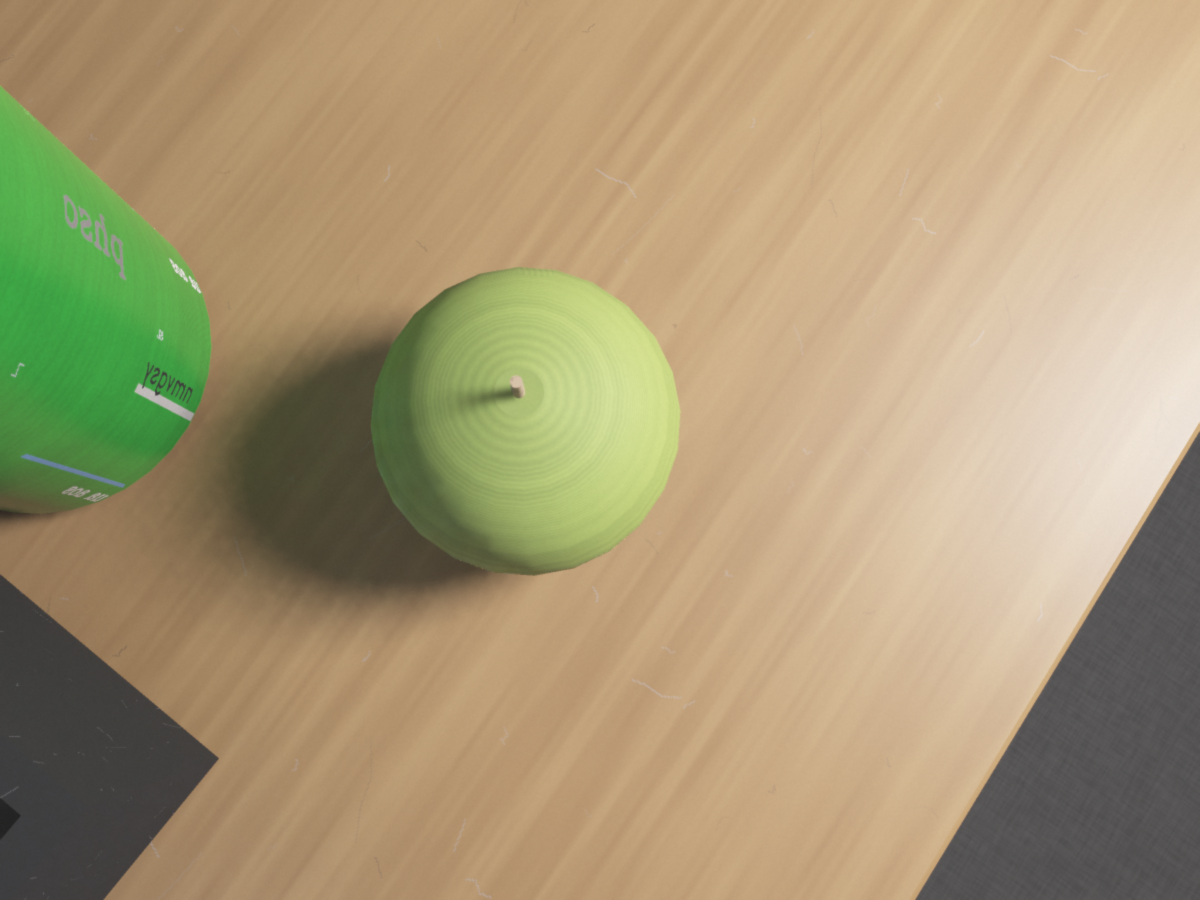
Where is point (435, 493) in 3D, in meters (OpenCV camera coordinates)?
(-0.035, 0.009, 0.230)

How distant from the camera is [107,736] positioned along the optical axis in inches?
9.35

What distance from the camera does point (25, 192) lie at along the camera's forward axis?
0.626 ft

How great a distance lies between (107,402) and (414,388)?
69mm

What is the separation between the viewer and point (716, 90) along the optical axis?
0.306 metres

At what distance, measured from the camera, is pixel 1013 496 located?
289 millimetres

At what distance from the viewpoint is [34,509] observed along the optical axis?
0.887 ft

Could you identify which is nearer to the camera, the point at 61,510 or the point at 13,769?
the point at 13,769

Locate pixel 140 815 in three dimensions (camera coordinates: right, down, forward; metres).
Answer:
(-0.102, 0.081, 0.243)

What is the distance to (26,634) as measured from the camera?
0.843ft

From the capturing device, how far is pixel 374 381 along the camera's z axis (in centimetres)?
29.1

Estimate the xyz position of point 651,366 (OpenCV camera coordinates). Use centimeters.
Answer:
(1.1, -1.8, 23.8)

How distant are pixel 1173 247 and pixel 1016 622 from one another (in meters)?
0.114

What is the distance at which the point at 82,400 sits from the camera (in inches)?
9.00

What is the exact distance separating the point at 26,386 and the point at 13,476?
0.122ft

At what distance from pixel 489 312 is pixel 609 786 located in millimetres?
125

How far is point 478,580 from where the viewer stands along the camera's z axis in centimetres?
28.3

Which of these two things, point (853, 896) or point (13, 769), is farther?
point (853, 896)

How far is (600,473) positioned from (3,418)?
11.7 centimetres

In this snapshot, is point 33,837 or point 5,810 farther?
point 5,810

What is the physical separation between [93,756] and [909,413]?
0.212 metres
